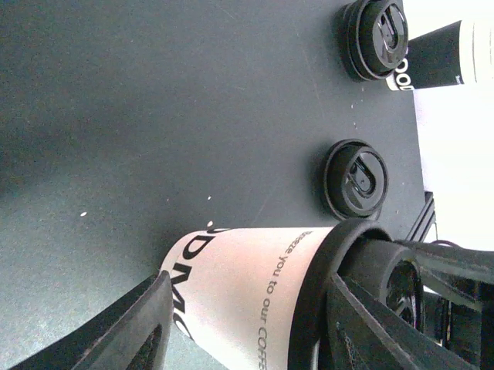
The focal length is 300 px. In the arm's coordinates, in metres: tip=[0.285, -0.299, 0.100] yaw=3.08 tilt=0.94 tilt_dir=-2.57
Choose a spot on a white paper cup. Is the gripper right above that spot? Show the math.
White paper cup: pixel (249, 285)
Where the gripper would land: (119, 255)
Offset right in the image ~ 0.015 m
Offset up in the image ~ -0.003 m
Image right, in the arm's axes = (cos(yaw), sin(yaw)) = (cos(3.08), sin(3.08)) = (-0.998, 0.062)
Image up, in the arm's axes = (-sin(yaw), cos(yaw)) = (-0.062, -0.998)
Move = offset right * image right + offset up * image up = 0.015 * (-0.998, 0.062) + (-0.003) * (-0.062, -0.998) = (-0.015, 0.004) m
New position = tip + move = (0.285, -0.299) + (-0.015, 0.004) = (0.270, -0.295) m
Length of the move = sqrt((-0.015)**2 + 0.004**2) = 0.016 m
Lined up (within 0.02 m)? 0.016 < 0.02, so yes
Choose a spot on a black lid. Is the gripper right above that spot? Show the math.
Black lid: pixel (356, 173)
Where the gripper would land: (119, 255)
Offset right in the image ~ 0.224 m
Offset up in the image ~ 0.059 m
Image right, in the arm's axes = (cos(yaw), sin(yaw)) = (cos(3.08), sin(3.08)) = (-0.998, 0.062)
Image up, in the arm's axes = (-sin(yaw), cos(yaw)) = (-0.062, -0.998)
Move = offset right * image right + offset up * image up = 0.224 * (-0.998, 0.062) + 0.059 * (-0.062, -0.998) = (-0.227, -0.045) m
New position = tip + move = (0.285, -0.299) + (-0.227, -0.045) = (0.058, -0.344) m
Length of the move = sqrt((-0.227)**2 + (-0.045)**2) = 0.231 m
Lined up (within 0.02 m)? 0.231 >= 0.02, so no
